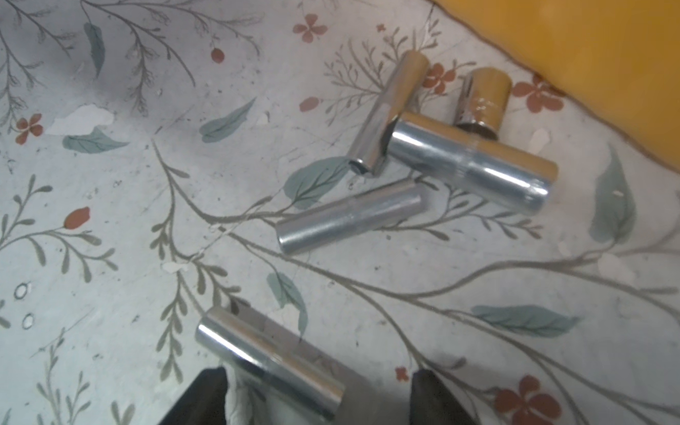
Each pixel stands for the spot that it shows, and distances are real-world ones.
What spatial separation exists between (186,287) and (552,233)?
0.12m

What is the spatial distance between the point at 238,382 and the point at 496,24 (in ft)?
0.46

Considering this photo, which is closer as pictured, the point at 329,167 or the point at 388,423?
the point at 388,423

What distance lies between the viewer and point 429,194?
122 mm

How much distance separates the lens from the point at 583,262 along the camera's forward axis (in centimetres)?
11.2

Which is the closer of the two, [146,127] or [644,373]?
[644,373]

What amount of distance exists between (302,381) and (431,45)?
0.408 ft

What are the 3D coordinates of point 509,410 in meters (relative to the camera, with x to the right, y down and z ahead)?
(0.047, 0.051, 0.103)

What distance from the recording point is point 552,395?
10.3cm

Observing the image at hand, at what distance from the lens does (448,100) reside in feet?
0.43

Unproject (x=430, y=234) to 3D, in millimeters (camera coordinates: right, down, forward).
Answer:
(30, 7, 118)

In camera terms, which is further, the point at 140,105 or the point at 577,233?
the point at 140,105

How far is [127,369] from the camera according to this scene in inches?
4.44

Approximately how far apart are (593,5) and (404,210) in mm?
69

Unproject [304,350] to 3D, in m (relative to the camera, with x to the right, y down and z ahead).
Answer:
(-0.012, 0.041, 0.110)

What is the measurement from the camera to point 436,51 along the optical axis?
138 mm

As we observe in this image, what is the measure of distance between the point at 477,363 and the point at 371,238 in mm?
46

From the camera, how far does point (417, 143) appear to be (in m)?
0.11

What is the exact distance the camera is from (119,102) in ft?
0.47

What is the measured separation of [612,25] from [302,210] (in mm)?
100

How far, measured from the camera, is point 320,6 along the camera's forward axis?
0.15 meters
